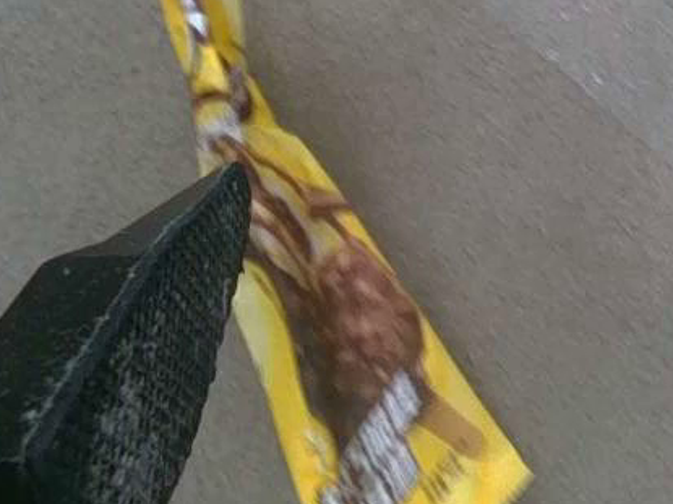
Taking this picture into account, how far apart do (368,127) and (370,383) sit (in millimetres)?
80

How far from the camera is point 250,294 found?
290mm

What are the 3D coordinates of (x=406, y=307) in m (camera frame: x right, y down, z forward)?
(0.026, 0.015, 0.292)

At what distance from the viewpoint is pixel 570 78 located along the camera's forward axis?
31.2cm

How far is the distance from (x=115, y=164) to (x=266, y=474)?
0.109 meters

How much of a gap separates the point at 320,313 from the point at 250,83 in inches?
2.79

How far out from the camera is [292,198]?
11.64 inches

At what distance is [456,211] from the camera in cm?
30.8

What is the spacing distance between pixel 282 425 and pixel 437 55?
0.124 metres

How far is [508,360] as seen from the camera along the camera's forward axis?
0.296 metres

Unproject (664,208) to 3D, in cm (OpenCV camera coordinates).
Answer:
(12.9, -1.2, 29.7)

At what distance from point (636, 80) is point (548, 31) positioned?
1.56 inches

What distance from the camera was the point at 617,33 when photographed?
31.2 cm

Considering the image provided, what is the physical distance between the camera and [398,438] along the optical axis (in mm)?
282

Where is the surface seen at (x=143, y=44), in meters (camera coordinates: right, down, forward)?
(-0.076, -0.064, 0.340)

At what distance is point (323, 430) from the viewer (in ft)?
0.920

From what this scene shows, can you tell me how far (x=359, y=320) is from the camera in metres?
0.288
